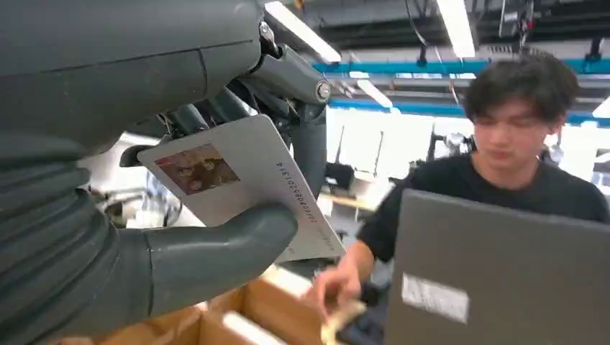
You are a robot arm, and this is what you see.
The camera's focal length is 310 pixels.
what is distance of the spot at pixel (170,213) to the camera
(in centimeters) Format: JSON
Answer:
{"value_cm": 76.3}
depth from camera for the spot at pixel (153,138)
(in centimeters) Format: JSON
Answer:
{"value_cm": 72.4}
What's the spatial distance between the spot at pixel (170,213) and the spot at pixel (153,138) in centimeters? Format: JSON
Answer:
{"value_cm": 18.7}
